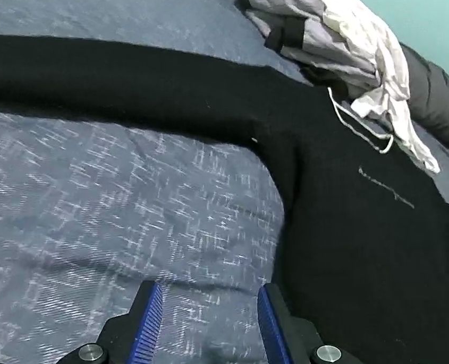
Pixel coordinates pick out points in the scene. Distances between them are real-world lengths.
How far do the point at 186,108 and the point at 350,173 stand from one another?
220 millimetres

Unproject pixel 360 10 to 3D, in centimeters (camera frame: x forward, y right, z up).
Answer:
(60.9, 30.2, 38.4)

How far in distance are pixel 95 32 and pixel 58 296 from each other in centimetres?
28.9

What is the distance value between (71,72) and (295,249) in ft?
0.692

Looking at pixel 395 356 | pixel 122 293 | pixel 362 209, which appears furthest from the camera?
pixel 362 209

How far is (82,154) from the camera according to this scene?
20.3 cm

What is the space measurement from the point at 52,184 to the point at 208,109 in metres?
0.144

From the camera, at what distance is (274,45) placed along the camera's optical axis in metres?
0.608

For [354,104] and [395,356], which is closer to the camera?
[395,356]

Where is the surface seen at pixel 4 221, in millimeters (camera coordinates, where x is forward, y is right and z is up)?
(145, -117, -20)

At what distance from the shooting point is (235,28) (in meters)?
0.580

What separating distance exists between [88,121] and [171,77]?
0.315ft

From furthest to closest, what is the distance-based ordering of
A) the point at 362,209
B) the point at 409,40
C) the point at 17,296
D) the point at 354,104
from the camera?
the point at 409,40 > the point at 354,104 > the point at 362,209 > the point at 17,296

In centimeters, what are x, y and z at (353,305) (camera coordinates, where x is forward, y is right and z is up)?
(21.9, 9.7, -9.0)

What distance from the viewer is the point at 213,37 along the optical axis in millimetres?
473

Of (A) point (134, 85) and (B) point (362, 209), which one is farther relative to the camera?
(B) point (362, 209)

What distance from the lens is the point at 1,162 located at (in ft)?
0.538

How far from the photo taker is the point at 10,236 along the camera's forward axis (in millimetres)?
143

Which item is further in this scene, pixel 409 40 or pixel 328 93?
pixel 409 40

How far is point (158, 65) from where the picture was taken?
293 millimetres

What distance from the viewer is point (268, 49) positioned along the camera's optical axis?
0.592 metres

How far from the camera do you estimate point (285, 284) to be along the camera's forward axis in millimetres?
215

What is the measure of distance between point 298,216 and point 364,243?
0.088m
